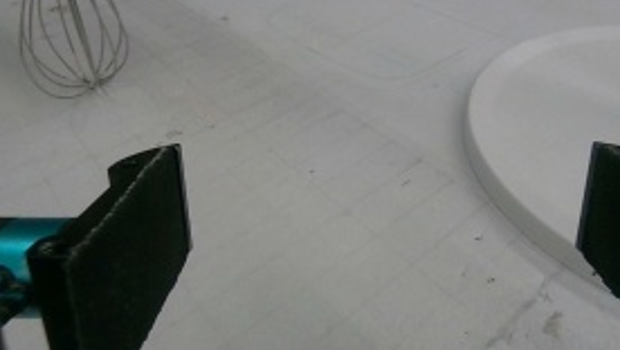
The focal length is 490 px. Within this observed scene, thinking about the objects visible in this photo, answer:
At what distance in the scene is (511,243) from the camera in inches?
7.50

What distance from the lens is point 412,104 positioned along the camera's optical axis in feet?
0.876

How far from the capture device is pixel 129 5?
1.345 ft

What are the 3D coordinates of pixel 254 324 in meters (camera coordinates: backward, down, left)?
(-0.177, 0.053, 0.019)

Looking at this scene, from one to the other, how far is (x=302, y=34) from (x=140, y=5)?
0.157 meters

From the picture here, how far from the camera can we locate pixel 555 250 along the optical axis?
0.181m

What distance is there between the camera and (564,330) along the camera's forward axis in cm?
16.2

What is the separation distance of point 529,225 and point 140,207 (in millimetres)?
156

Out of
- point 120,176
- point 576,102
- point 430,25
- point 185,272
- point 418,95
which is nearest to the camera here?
point 120,176

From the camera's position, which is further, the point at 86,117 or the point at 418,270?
the point at 86,117

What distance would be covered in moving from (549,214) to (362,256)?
0.074 m

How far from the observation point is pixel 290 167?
237mm

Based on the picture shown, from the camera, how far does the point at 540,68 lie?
0.856 feet

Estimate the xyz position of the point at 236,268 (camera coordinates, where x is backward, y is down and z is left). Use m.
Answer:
(-0.196, 0.036, 0.028)

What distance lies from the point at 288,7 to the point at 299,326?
0.278 m

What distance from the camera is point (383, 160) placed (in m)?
0.235

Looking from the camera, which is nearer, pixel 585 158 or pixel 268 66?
pixel 585 158

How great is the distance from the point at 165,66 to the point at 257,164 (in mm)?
128

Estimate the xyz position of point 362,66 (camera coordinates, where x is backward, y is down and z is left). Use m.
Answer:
(-0.302, -0.068, -0.033)

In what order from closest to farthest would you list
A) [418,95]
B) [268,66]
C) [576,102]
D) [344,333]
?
[344,333]
[576,102]
[418,95]
[268,66]

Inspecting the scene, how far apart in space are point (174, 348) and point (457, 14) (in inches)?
11.49

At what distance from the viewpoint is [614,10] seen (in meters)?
0.330

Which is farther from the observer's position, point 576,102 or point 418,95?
point 418,95
